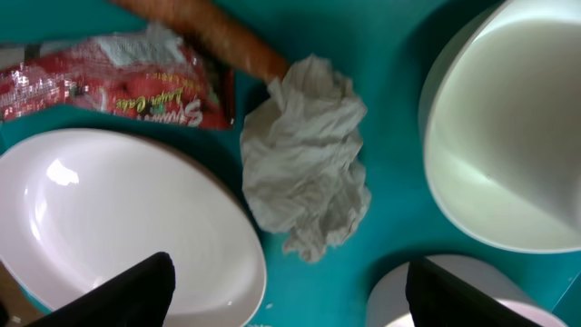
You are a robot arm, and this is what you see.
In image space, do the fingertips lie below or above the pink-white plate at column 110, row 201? below
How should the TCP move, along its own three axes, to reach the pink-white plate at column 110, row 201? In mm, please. 121 millimeters left; 37 millimeters down; 95 millimeters forward
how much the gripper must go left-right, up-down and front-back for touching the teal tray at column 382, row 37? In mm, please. 45 millimeters right; 65 millimeters up; 86 millimeters forward
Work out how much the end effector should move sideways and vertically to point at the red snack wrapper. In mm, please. 75 millimeters left; 49 millimeters up
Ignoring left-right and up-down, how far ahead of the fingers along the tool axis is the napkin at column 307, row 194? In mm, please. 57 millimeters
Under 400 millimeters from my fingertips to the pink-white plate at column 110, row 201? yep
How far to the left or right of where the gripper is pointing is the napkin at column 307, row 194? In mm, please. 9 millimeters right
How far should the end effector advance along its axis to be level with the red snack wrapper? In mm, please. 70 millimeters
